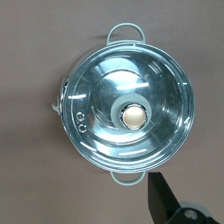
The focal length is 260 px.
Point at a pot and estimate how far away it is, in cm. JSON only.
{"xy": [127, 116], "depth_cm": 41.3}
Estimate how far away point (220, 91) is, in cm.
59.5
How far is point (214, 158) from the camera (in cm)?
61.1
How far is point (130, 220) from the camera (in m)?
0.625
